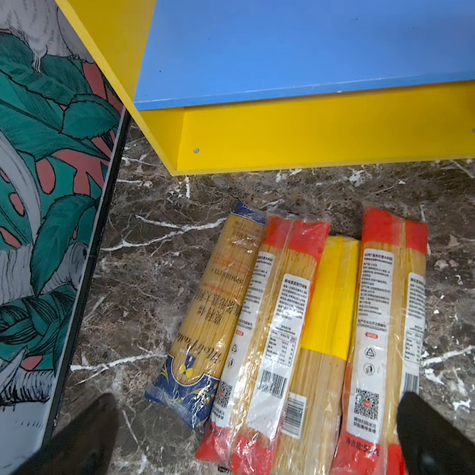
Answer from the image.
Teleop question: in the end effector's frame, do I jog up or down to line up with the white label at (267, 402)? Down.
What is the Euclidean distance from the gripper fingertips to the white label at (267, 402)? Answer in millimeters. 236 millimeters.
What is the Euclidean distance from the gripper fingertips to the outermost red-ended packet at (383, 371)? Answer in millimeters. 252 millimeters.
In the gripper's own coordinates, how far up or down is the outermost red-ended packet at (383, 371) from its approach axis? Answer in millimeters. Down by 156 millimeters.
